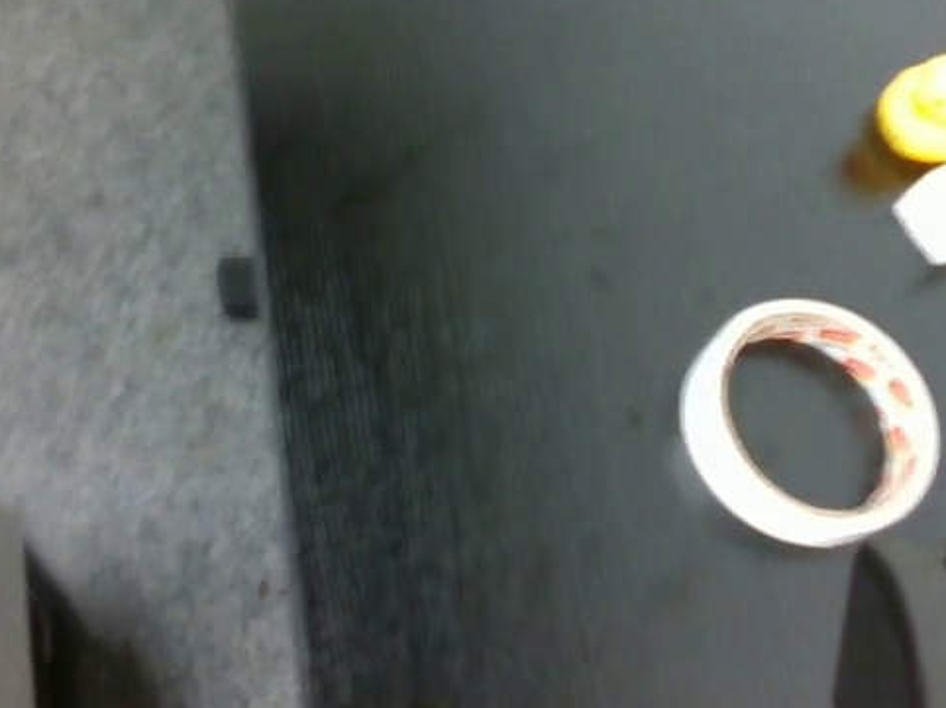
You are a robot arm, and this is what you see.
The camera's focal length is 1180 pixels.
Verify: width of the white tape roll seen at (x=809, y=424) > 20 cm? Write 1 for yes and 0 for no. 0
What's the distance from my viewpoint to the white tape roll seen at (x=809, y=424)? 459 mm
